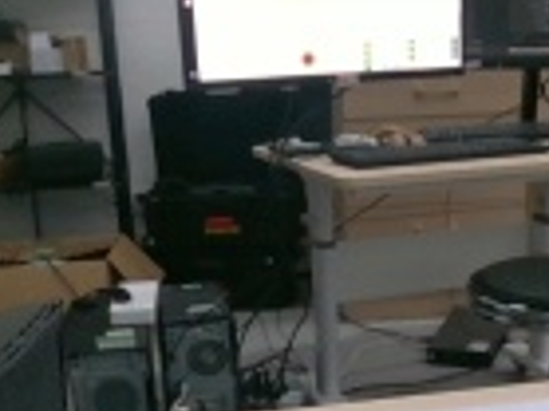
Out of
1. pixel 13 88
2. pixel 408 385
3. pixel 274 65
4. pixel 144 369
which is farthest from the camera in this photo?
pixel 13 88

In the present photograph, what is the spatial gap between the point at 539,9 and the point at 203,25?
75.9 centimetres

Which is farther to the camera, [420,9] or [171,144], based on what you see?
[171,144]

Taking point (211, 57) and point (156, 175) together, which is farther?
point (156, 175)

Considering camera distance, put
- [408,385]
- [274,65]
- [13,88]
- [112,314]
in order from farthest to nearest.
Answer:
[13,88]
[408,385]
[274,65]
[112,314]

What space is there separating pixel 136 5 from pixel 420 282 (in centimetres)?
158.9

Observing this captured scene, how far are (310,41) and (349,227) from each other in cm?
96.8

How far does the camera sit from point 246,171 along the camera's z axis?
301.8cm

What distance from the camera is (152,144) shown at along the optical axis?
10.449ft

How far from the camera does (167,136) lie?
10.109 feet

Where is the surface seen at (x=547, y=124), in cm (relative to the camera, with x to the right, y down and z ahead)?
(61.6, -18.1, 194.0)

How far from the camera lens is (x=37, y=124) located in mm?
3206

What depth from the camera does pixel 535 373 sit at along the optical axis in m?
2.12

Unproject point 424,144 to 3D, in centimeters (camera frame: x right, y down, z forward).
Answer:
(31.4, -12.5, 179.9)

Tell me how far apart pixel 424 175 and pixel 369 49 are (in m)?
0.42

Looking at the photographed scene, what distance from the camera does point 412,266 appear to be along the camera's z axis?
202.6cm

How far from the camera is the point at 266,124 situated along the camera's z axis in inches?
116.67

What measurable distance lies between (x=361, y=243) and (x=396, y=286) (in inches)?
5.52

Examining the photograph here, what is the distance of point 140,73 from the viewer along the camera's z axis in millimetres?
3120

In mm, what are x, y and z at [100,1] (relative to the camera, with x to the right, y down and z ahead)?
(-552, -643, 2872)

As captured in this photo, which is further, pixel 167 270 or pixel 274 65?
pixel 167 270

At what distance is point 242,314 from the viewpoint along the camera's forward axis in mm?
2885

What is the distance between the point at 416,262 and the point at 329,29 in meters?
0.58
